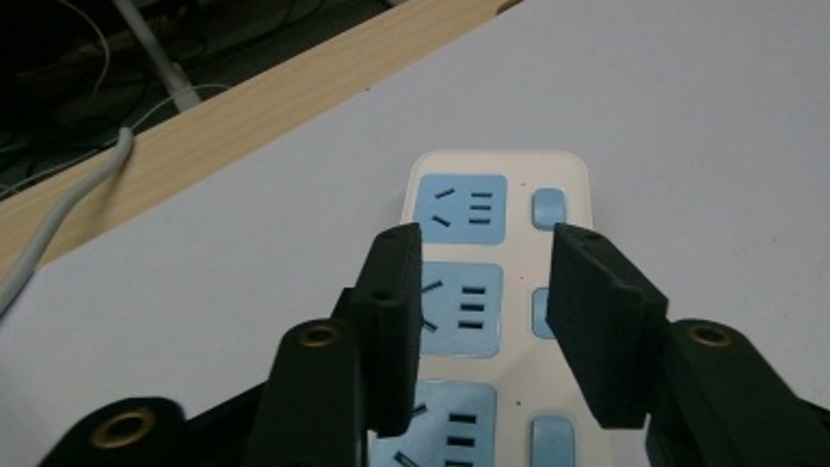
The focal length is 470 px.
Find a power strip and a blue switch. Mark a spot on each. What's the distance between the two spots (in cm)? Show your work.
Power strip: at (500, 455), depth: about 12.8 cm
Blue switch: at (550, 427), depth: about 12.9 cm
Offset in the image plane: about 1.6 cm
Depth offset = 12.9 - 12.8 = 0.1 cm
Total distance = sqrt(offset in the image plane^2 + depth offset^2) = sqrt(1.6^2 + 0.1^2) = 1.6 cm
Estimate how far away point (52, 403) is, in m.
0.179
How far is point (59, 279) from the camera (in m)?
0.212
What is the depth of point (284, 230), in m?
0.217
